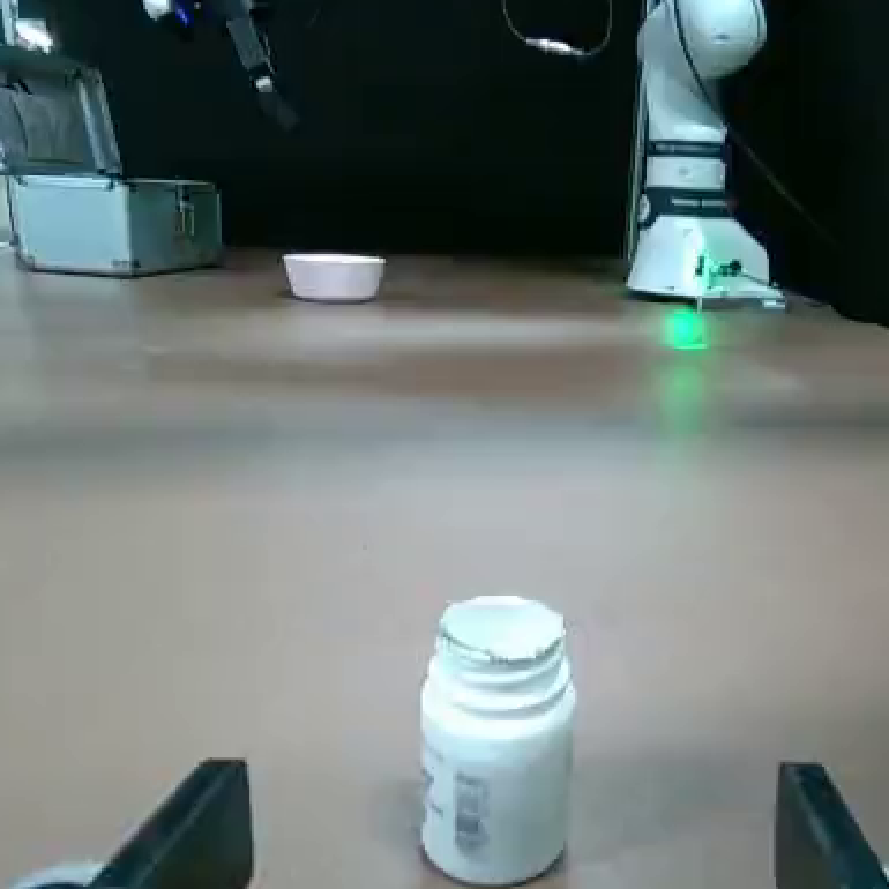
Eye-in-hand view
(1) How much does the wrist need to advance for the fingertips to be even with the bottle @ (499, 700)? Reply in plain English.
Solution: For the fingertips to be even with the bottle @ (499, 700), the arm must advance 0.9 inches.
